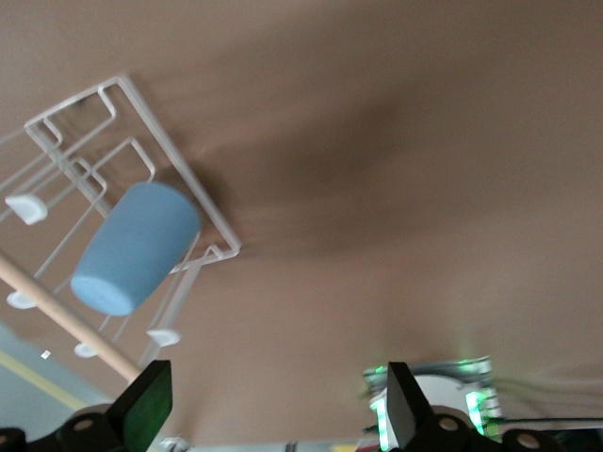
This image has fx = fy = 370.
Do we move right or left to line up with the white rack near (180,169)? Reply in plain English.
Measured against the claw, the white rack near (180,169) lies left.

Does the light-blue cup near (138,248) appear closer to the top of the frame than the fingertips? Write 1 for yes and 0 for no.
1.

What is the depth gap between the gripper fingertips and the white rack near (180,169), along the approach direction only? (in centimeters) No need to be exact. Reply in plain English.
The gripper's remaining advance to be level with the white rack near (180,169) is 24 cm.

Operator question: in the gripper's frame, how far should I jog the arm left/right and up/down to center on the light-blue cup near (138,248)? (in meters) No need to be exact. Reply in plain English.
The sideways and vertical offset from the gripper's axis to the light-blue cup near (138,248) is 0.13 m to the left and 0.04 m up.

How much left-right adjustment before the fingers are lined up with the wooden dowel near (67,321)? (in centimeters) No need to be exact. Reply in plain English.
Centering the tool tip on the wooden dowel near (67,321) calls for a sideways translation of 18 cm to the left.

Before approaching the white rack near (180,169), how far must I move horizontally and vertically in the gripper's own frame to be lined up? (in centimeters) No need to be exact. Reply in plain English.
The in-plane displacement from the gripper axis to the white rack near (180,169) amounts to 12 cm to the left and 11 cm up.

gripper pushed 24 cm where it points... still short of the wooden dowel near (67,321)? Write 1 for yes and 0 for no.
0

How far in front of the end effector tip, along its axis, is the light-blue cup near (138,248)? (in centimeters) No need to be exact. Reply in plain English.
The forward distance from the fingertips along the tool axis to the light-blue cup near (138,248) is 14 cm.

